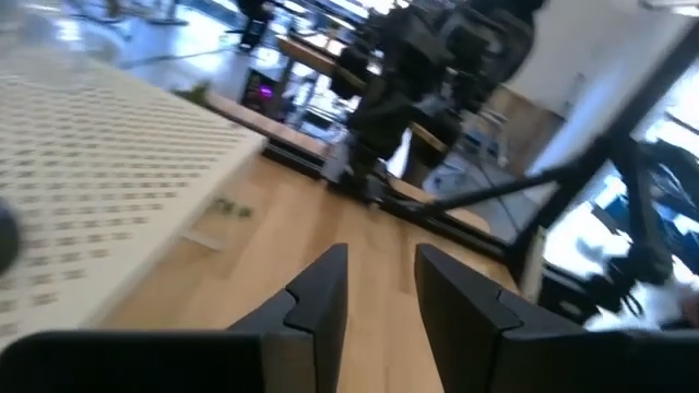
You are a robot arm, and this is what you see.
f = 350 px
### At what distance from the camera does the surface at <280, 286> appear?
0.426 metres

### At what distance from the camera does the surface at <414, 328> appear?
0.464 metres

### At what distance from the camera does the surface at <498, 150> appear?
3.808 metres

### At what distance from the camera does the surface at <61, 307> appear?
0.146 metres

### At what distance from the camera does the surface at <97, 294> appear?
0.158 metres

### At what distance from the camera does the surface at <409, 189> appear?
0.786 metres

